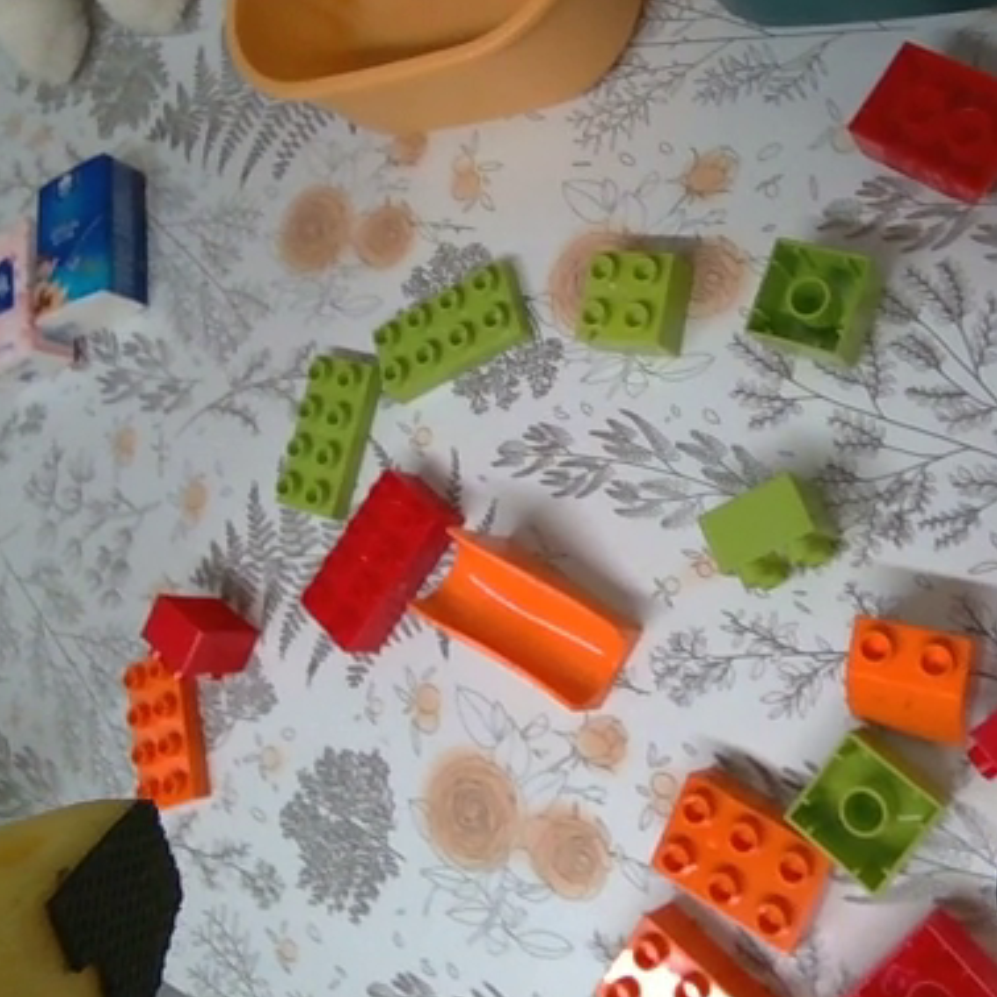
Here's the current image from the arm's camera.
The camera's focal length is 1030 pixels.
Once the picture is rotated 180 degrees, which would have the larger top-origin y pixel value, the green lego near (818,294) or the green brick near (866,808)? the green lego
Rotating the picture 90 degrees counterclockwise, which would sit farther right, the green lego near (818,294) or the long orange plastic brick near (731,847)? the long orange plastic brick
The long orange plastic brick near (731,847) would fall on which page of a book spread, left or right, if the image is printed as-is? right
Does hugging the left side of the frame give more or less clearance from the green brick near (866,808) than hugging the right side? more
